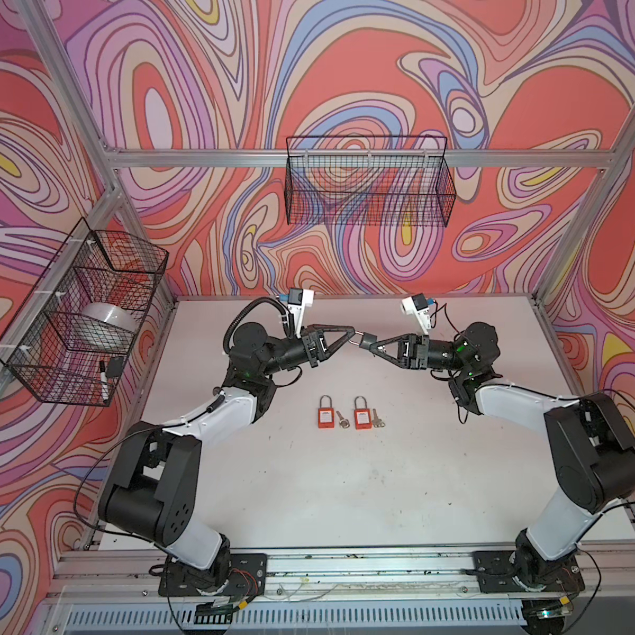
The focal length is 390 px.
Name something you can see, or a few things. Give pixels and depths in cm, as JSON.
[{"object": "white tape roll", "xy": [103, 315], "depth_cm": 75.3}]
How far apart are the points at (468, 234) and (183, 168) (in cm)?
78.6
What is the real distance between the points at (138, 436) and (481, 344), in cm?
54.0
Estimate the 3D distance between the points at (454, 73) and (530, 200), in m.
0.398
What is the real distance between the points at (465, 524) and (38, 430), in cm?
85.9
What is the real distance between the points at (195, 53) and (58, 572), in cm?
106.3
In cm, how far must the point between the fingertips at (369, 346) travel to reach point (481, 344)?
20.5
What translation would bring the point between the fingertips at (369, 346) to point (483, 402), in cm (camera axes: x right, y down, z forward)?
19.3, 9.4, -7.9
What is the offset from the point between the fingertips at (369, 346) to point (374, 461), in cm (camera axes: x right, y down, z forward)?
2.3, 27.2, 14.7
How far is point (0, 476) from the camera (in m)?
0.636
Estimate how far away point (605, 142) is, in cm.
92.2
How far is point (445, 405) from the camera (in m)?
0.998
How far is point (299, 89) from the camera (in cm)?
84.1
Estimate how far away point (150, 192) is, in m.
0.996
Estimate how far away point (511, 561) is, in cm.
75.5
